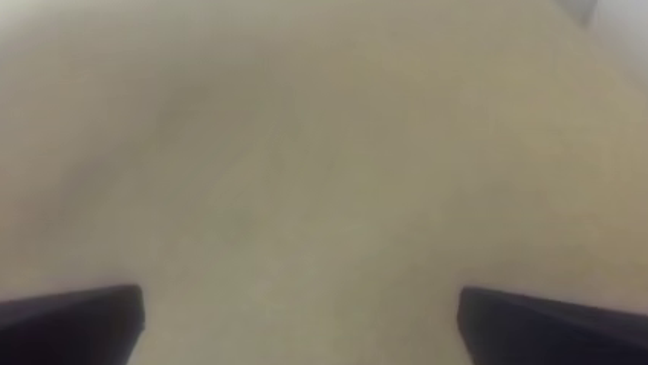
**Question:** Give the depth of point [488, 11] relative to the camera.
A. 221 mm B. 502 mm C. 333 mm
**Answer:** C

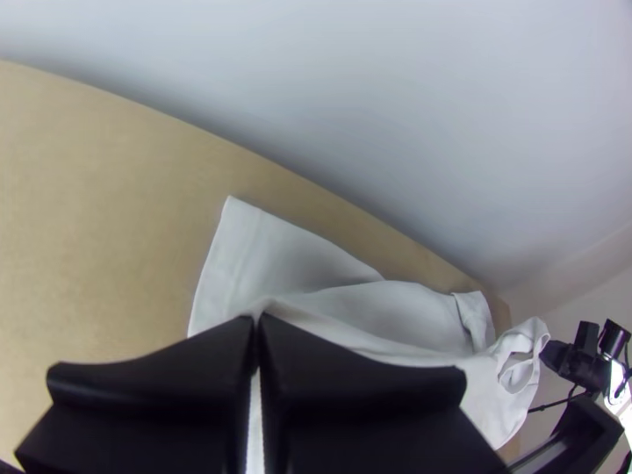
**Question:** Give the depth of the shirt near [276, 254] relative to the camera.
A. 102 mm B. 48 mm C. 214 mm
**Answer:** C

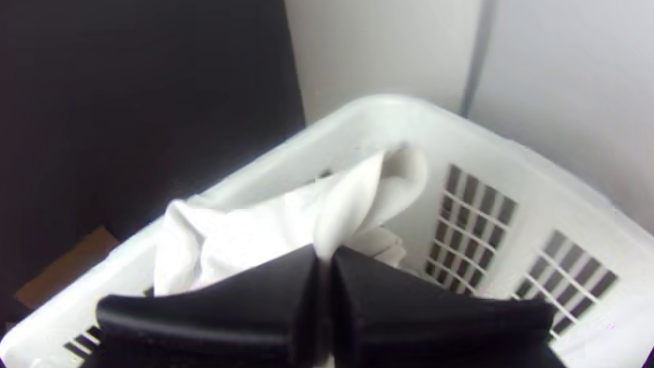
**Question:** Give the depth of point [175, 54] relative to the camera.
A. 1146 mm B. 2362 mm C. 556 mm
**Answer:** C

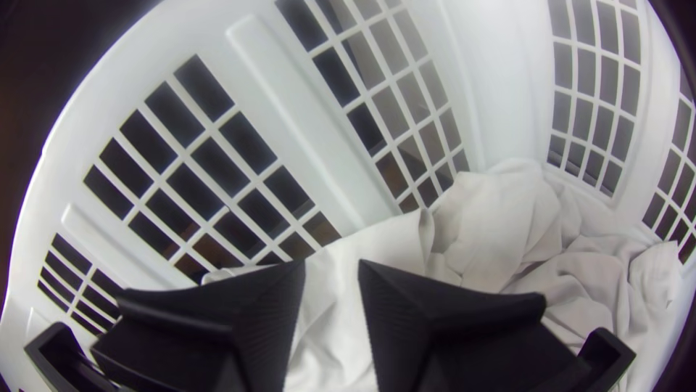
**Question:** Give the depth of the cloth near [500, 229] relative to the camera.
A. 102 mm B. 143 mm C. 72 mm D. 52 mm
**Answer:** B

